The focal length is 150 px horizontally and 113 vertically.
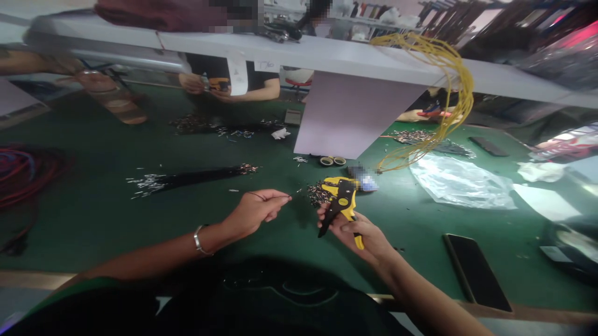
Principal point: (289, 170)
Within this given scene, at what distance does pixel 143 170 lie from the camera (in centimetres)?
43.5

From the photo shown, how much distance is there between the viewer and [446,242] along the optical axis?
378 mm

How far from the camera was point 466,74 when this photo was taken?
191mm

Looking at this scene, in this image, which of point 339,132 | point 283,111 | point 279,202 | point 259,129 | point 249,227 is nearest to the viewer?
point 249,227

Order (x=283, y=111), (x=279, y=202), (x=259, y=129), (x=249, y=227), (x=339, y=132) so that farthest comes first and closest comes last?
(x=283, y=111) → (x=259, y=129) → (x=339, y=132) → (x=279, y=202) → (x=249, y=227)

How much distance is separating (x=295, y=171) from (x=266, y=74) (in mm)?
710

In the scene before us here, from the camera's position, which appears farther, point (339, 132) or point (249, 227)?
point (339, 132)

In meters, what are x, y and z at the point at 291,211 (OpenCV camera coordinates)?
(0.005, 0.142, 0.386)

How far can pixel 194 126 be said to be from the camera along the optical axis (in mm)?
579

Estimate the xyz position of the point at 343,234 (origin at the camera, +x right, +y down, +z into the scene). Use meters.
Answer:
(0.106, 0.171, 0.295)

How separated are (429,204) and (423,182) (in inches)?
3.88

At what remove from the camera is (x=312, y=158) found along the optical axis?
0.52 m

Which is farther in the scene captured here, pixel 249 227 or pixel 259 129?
pixel 259 129

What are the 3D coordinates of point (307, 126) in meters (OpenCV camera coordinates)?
(0.049, -0.160, 0.416)

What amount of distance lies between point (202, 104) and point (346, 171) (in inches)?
28.86

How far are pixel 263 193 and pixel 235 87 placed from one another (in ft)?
0.76

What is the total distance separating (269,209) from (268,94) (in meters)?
0.74

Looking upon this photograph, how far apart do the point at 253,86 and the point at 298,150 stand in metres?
0.50

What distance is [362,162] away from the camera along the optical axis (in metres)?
0.54

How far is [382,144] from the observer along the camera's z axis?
25.22 inches

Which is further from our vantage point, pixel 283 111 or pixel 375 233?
pixel 283 111

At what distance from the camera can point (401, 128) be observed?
0.73m

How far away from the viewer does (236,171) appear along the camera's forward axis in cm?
46.1
